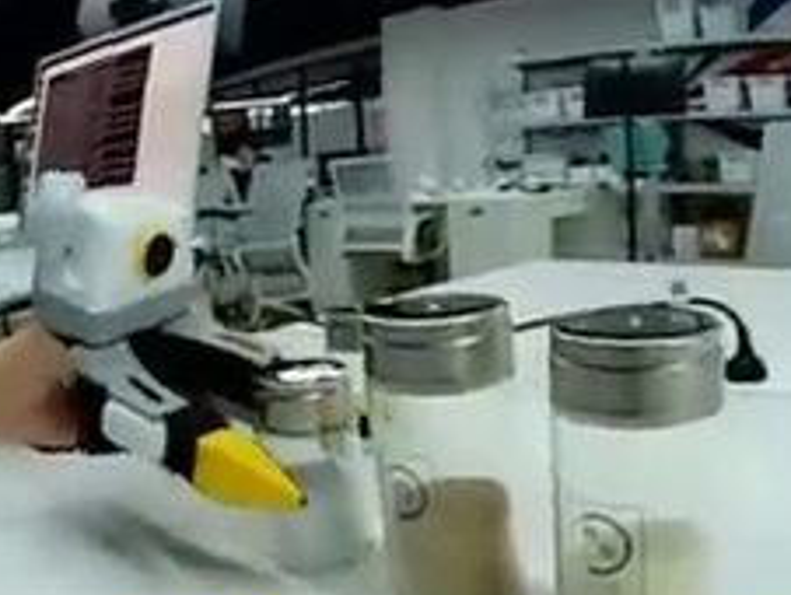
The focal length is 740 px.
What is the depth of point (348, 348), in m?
0.743
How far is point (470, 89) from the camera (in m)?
5.695
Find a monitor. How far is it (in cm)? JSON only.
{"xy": [127, 92], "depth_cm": 70.3}
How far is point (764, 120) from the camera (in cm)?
490.0
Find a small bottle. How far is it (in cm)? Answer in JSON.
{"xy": [631, 365], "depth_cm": 20.4}
